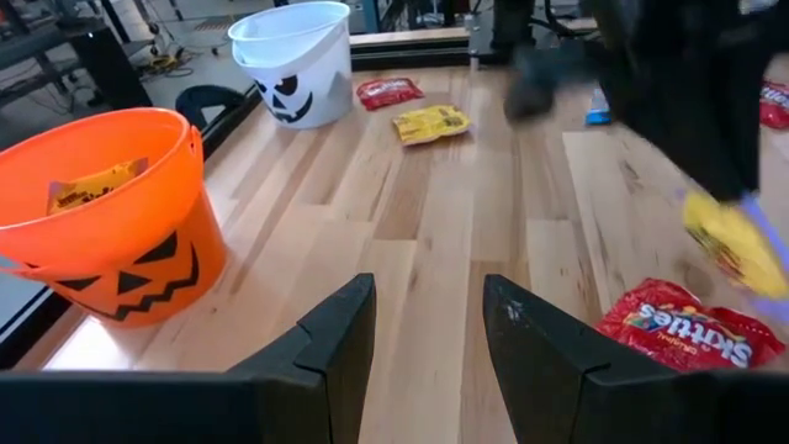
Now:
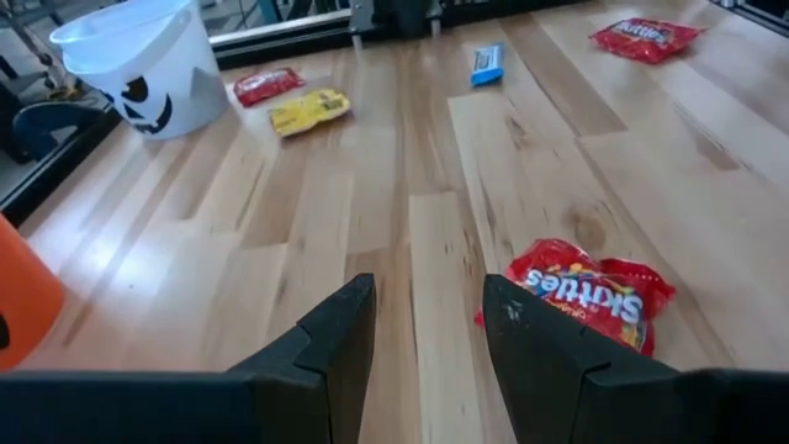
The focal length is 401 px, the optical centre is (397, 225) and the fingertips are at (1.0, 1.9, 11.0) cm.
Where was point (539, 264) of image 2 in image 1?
[651, 300]
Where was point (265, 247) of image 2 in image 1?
[396, 240]
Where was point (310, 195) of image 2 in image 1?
[434, 202]
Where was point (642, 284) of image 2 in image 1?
[753, 336]
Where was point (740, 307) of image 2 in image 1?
out of view
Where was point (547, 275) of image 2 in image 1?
[660, 311]
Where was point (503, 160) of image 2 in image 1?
[617, 201]
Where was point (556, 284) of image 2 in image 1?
[669, 320]
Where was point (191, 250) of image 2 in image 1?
[331, 232]
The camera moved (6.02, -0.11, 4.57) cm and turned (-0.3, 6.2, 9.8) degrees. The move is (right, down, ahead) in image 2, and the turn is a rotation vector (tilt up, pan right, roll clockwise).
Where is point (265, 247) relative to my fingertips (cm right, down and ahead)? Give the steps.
Same point in image 1: (396, 240)
Lens distortion: small
With the camera's turn undone = (396, 240) rotated by (0.3, -6.2, -9.8) degrees = (355, 242)
Shift in x = 355 - 265 = 90 px
Pixels from centre = 355 - 397 = -42 px
Depth = (focal length · move right - pixels from centre · move ahead) / shift = (401 · 6.02 - (-42) · 4.57) / 90 = (2414.02 - (-191.94)) / 90 = 2605.96 / 90 = 29.0 cm
Right of the camera = (x - centre x) · depth / focal length = (265 - 397) · 29.0 / 401 = -9.5 cm
Down from the camera = (y - centre y) · depth / focal length = (247 - 225) · 29.0 / 401 = 1.6 cm
Offset = (right, down, depth) - fingertips = (-9.5, 1.6, 29.0) - (1.0, 1.9, 11.0) = (-10.5, -0.3, 18.0) cm
Would the fingertips close on that exact spot? no
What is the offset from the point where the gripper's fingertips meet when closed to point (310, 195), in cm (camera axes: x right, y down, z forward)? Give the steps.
Same point in image 1: (434, 202)
Lens distortion: small
With the camera's turn undone = (434, 202) rotated by (0.3, -6.2, -9.8) degrees = (386, 198)
Shift in x = 386 - 310 = 76 px
Pixels from centre = 386 - 397 = -11 px
Depth = (focal length · move right - pixels from centre · move ahead) / shift = (401 · 6.02 - (-11) · 4.57) / 76 = (2414.02 - (-50.27)) / 76 = 2464.29 / 76 = 32.4 cm
Right of the camera = (x - centre x) · depth / focal length = (310 - 397) · 32.4 / 401 = -7.0 cm
Down from the camera = (y - centre y) · depth / focal length = (195 - 225) · 32.4 / 401 = -2.4 cm
Offset = (right, down, depth) - fingertips = (-7.0, -2.4, 32.4) - (1.0, 1.9, 11.0) = (-8.0, -4.3, 21.4) cm
Would the fingertips close on that exact spot? no
